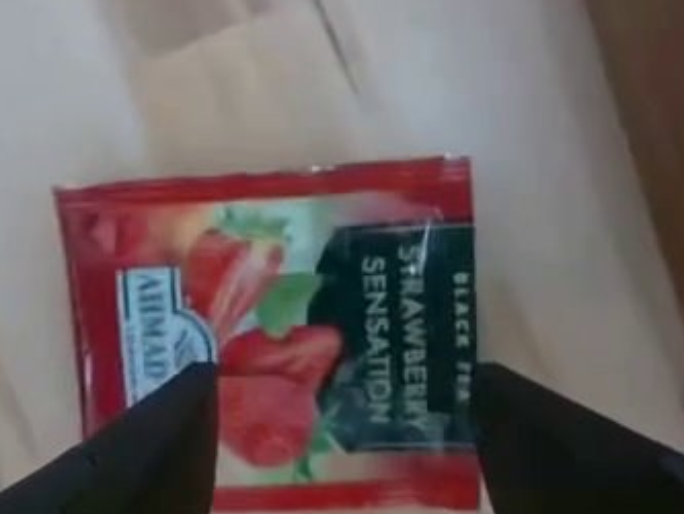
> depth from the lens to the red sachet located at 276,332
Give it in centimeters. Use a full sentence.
From where the picture was taken, the red sachet located at 276,332 is about 11.6cm away.
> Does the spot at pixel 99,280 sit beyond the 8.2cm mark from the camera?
yes
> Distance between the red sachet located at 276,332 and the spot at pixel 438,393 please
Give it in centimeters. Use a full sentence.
Going straight from the red sachet located at 276,332 to the spot at pixel 438,393 covers 3.1cm.
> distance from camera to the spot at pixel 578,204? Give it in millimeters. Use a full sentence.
The distance between the lens and the spot at pixel 578,204 is 127mm.
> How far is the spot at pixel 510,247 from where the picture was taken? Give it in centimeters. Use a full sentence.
Seen from the camera, the spot at pixel 510,247 lies at a depth of 12.7cm.
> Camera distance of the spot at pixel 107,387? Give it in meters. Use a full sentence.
The spot at pixel 107,387 lies at roughly 0.116m from the camera.
